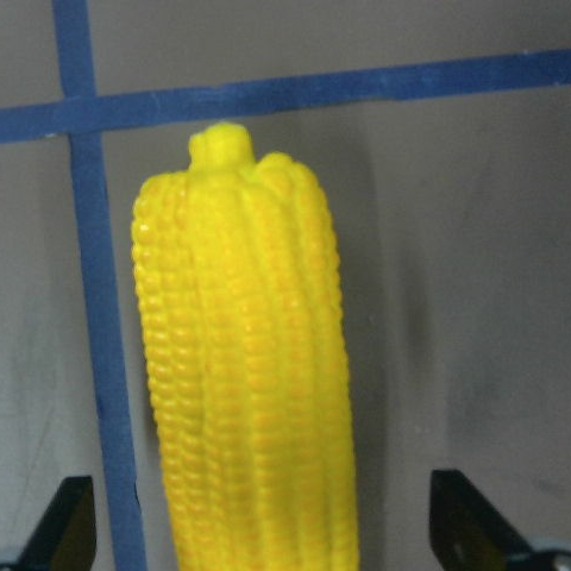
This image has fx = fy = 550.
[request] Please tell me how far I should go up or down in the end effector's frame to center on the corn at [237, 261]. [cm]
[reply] 6.7 centimetres up.
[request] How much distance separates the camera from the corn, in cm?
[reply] Around 11.9 centimetres.
